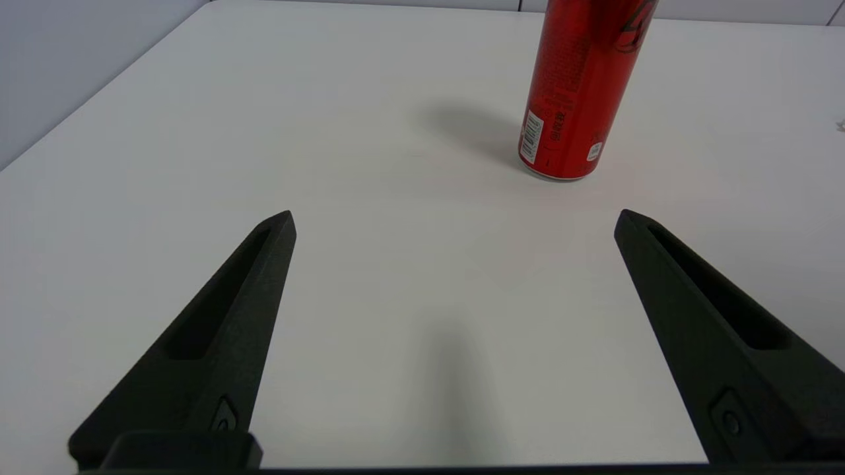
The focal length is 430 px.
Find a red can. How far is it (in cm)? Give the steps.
Position in the image: (585, 85)
Endpoints: (535, 66), (622, 95)
Span in the image = √((622 − 535)² + (95 − 66)²) = 92 px
Actual span ≈ 5.5 cm
Distance from the camera = focal length × actual span ÷ span in the image = 430 × 5.5 ÷ 92 = 25.7 cm
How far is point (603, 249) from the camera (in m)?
0.25
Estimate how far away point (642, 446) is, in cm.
16.7
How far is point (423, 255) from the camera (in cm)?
23.8
